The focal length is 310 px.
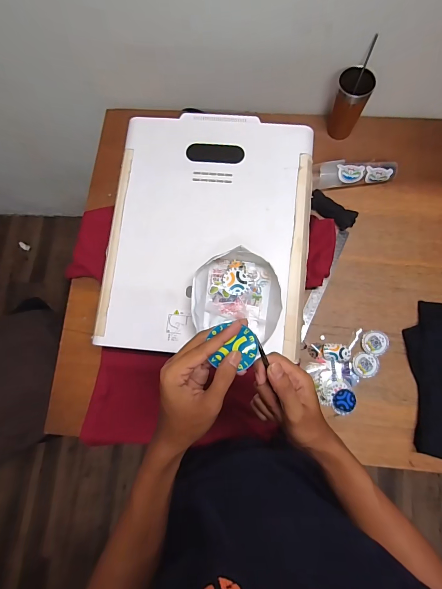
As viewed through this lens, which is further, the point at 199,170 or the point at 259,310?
the point at 199,170

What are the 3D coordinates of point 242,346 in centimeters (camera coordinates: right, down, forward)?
(2.5, 6.0, 34.5)

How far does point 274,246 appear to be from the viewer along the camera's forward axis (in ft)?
2.022

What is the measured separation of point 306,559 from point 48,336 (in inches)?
41.17

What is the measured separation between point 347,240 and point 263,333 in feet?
1.248

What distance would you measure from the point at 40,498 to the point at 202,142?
1.693 metres

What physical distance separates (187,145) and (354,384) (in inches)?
25.69

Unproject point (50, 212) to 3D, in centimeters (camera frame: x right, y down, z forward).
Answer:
(-99.6, -47.8, 187.7)

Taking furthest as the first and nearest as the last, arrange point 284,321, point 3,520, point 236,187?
point 3,520
point 236,187
point 284,321

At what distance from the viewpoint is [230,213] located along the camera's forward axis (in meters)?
0.642

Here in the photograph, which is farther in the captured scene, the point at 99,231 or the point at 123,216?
the point at 99,231

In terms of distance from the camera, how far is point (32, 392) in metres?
1.037

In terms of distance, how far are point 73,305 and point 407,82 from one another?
1090mm

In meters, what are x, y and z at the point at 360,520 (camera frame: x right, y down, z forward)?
(0.169, 0.274, 0.352)

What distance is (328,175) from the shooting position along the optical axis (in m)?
0.783

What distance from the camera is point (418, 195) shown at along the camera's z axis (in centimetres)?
80.2

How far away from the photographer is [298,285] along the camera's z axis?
0.597 m

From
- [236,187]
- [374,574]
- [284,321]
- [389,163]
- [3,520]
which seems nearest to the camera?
[374,574]

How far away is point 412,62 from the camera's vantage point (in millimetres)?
850

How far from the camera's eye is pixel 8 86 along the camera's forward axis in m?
1.549

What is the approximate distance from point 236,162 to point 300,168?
13.3cm

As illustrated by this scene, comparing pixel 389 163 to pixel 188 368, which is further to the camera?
pixel 389 163

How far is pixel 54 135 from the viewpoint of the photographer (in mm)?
1702
